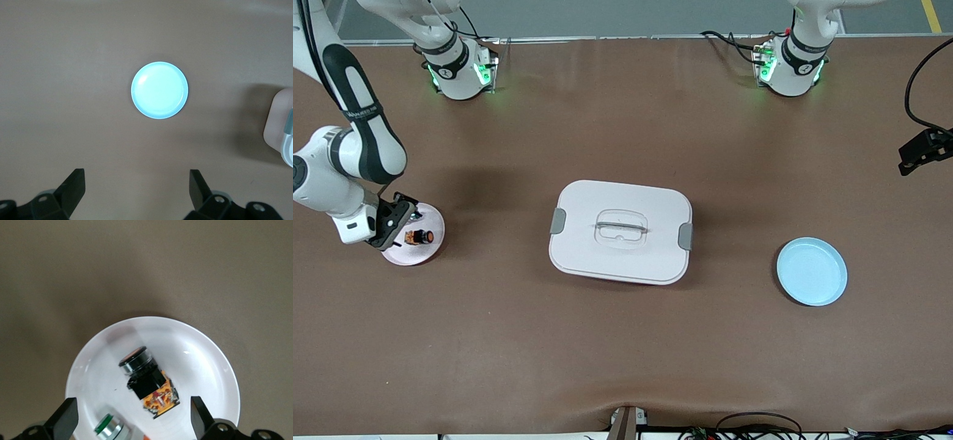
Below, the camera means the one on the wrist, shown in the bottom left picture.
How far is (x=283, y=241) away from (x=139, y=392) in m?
0.214

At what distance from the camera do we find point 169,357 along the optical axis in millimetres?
212

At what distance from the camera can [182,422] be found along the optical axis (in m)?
0.214

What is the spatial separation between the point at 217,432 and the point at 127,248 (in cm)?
19.0

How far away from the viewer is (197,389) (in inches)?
8.28

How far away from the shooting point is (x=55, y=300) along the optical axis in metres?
0.222

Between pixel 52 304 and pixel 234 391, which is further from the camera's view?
pixel 52 304

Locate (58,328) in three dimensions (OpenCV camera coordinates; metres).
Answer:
(-0.103, -0.002, 0.224)

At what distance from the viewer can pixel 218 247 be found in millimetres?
203

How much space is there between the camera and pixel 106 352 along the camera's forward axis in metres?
0.215

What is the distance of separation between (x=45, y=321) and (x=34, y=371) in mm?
62

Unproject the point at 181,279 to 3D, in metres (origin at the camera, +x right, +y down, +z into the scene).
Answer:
(0.038, -0.055, 0.208)

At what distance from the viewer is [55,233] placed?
0.217 meters

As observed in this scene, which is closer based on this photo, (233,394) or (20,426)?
(233,394)

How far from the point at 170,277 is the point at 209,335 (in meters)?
0.076

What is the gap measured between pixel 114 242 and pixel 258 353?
0.199m

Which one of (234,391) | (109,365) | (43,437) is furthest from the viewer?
(109,365)

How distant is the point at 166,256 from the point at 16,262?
0.176 meters

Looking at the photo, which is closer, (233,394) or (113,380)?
(233,394)

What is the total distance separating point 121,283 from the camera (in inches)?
8.44

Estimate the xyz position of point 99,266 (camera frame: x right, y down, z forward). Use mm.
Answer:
(-53, -72, 215)

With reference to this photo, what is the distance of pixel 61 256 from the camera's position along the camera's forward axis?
8.58 inches

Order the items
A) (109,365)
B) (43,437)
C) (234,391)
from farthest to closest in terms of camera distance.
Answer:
(109,365) → (234,391) → (43,437)
